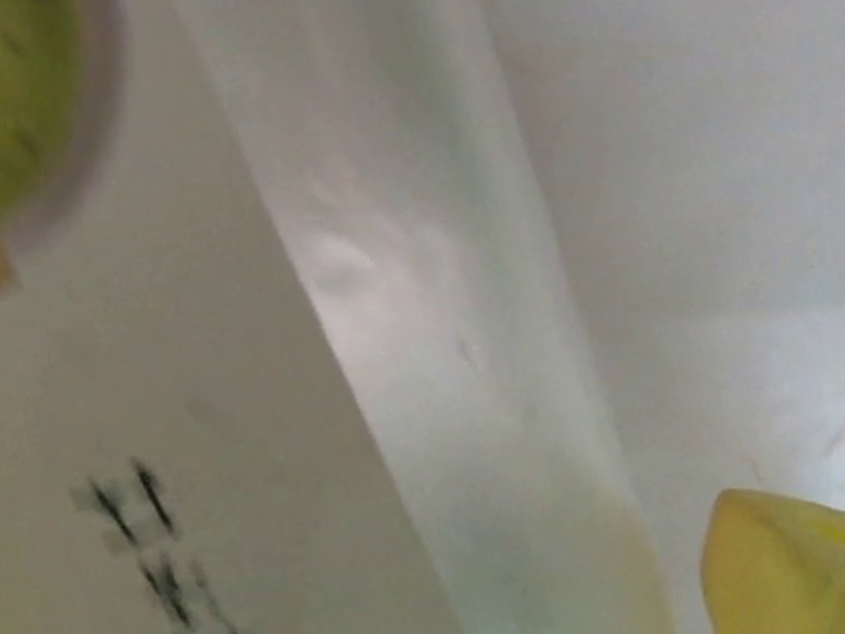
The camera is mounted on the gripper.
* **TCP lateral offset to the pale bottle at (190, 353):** 11 mm to the left
